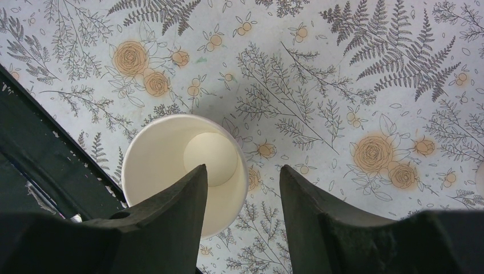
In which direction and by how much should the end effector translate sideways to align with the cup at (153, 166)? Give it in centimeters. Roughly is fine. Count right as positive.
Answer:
-7
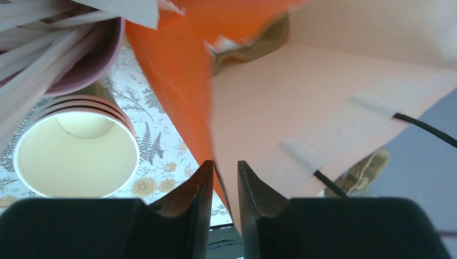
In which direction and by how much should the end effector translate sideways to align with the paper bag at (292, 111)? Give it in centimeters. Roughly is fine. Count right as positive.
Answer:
7
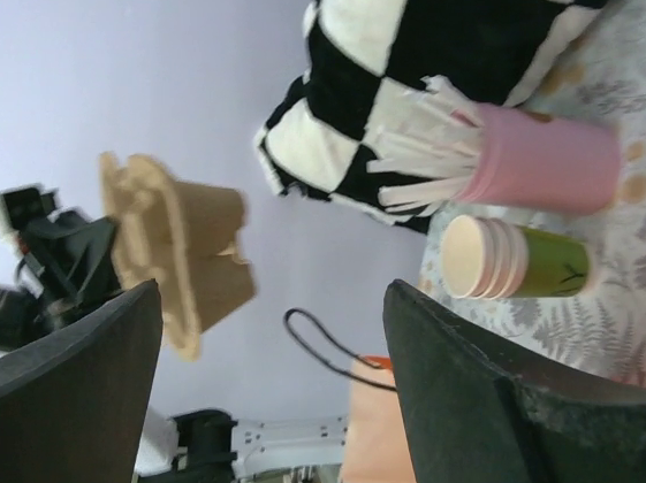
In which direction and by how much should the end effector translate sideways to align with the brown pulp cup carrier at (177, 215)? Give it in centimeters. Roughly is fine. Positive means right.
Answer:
-4
